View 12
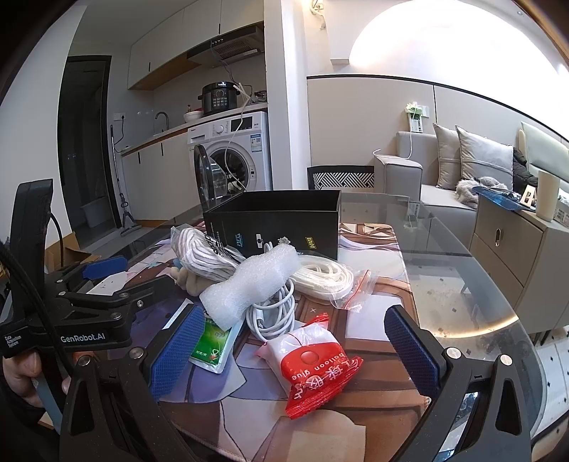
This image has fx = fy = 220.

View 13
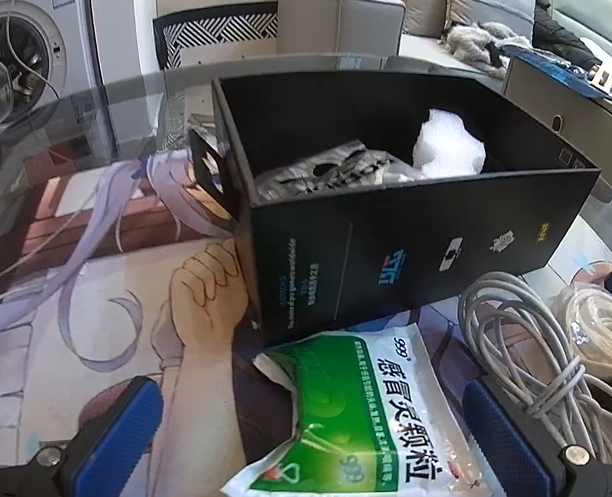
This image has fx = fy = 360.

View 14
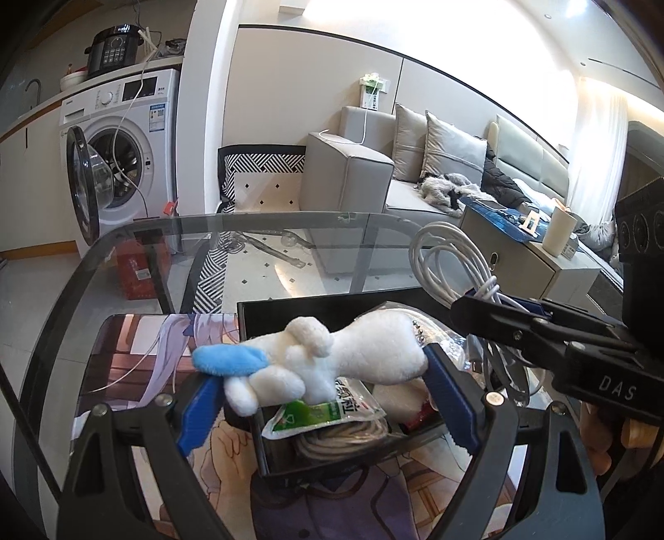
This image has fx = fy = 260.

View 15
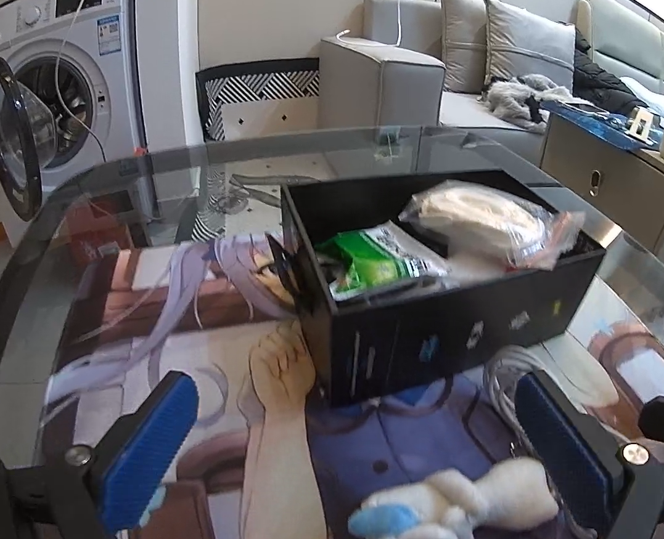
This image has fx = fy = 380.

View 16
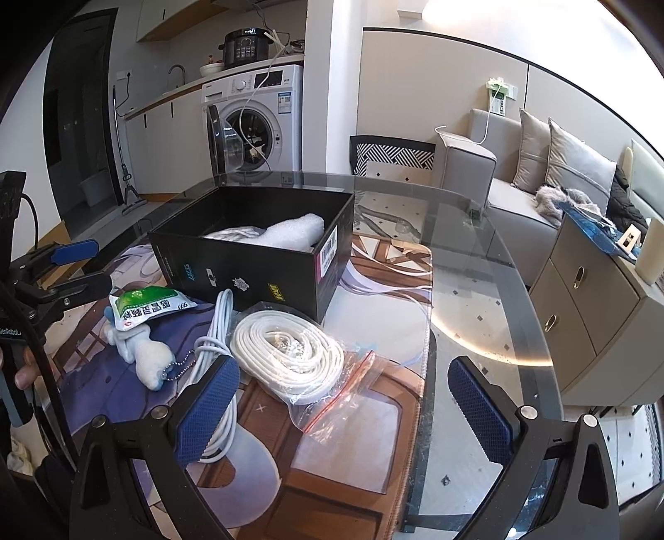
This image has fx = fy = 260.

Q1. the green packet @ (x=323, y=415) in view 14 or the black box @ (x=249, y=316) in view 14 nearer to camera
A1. The closer one is the green packet.

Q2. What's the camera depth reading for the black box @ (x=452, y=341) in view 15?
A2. That's 18.6 centimetres.

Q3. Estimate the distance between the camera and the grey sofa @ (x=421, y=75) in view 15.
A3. Its depth is about 84.9 centimetres.

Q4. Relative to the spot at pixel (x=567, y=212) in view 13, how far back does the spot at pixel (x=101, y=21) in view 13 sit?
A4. Looks like 60.1 centimetres.

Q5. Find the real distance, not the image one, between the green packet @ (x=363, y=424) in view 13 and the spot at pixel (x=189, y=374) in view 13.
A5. Roughly 7.7 centimetres in a straight line.

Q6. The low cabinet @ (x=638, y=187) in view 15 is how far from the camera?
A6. Looks like 57.7 centimetres.

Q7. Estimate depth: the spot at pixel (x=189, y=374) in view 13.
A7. Somewhere near 13.5 centimetres.

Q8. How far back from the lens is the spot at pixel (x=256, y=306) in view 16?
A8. I'd say 20.2 centimetres.

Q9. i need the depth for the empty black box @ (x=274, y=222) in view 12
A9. 25.7 centimetres, roughly.

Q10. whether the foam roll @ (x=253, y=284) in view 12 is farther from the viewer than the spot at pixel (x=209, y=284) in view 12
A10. no

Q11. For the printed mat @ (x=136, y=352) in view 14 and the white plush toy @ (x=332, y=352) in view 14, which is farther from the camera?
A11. The printed mat is farther.

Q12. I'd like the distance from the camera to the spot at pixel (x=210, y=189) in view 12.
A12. Close to 105.4 centimetres.

